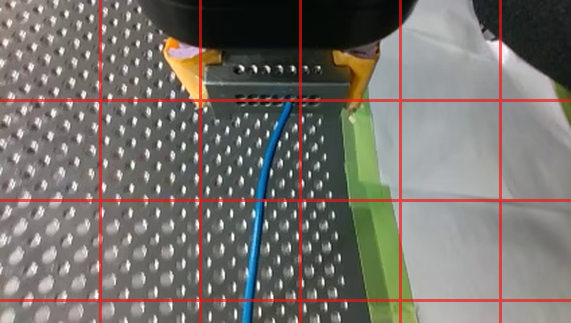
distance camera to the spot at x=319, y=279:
35.6cm.
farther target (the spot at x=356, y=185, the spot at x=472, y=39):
The spot at x=472, y=39.
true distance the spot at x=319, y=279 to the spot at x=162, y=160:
17.0cm.
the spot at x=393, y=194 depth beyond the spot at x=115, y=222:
11.5cm.
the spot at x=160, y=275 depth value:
30.6cm.
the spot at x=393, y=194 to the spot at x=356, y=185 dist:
4.6cm.
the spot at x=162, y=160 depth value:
34.0cm.
